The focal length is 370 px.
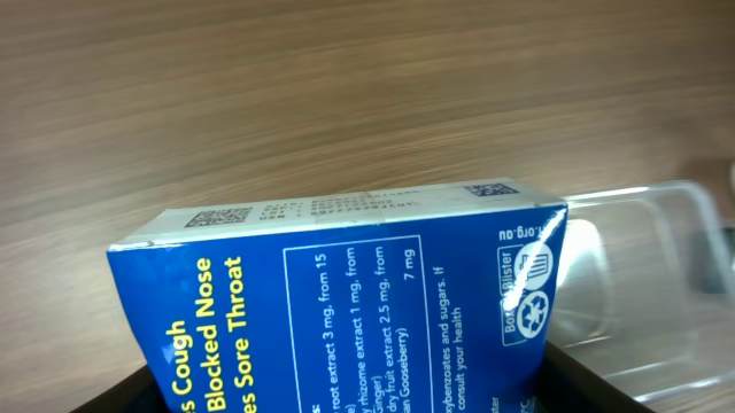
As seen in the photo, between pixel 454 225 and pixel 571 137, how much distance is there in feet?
1.20

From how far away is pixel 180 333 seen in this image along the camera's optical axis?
0.211ft

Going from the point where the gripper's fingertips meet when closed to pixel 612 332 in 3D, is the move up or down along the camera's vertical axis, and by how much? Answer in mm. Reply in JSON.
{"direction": "down", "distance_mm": 79}

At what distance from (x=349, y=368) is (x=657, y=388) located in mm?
395

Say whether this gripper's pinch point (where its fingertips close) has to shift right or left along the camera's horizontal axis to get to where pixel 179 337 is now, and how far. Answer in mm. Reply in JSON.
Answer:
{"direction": "left", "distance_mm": 32}

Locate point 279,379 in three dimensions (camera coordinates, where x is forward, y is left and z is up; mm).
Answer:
(67, 16, -31)

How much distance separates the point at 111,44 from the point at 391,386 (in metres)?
0.39

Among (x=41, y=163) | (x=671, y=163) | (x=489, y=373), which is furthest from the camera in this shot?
(x=671, y=163)

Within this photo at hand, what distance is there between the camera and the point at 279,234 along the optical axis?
64 mm

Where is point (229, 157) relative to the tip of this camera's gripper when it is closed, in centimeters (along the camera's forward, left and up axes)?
(22.2, 11.8, 7.6)

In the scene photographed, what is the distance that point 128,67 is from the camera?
1.056 feet

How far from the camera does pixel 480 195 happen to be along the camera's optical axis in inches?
3.14

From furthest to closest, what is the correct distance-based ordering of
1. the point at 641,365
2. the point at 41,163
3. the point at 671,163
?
1. the point at 671,163
2. the point at 641,365
3. the point at 41,163

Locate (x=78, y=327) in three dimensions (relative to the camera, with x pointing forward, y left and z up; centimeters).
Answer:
(27.6, 21.7, -9.0)

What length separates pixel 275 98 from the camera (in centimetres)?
33.4

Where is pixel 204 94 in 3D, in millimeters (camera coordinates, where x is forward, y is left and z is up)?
(326, 144, 100)

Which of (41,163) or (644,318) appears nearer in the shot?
(41,163)

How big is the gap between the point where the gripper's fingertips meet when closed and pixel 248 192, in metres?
0.24

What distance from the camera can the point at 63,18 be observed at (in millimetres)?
323

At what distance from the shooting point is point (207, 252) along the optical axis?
0.06m

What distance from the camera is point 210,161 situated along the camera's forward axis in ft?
1.03

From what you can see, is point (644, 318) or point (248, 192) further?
point (644, 318)

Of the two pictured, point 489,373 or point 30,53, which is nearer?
point 489,373

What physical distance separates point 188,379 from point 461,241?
0.06m

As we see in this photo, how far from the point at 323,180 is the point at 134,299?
10.40 inches

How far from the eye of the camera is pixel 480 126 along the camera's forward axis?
358 millimetres

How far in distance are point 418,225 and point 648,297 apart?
38.7 cm
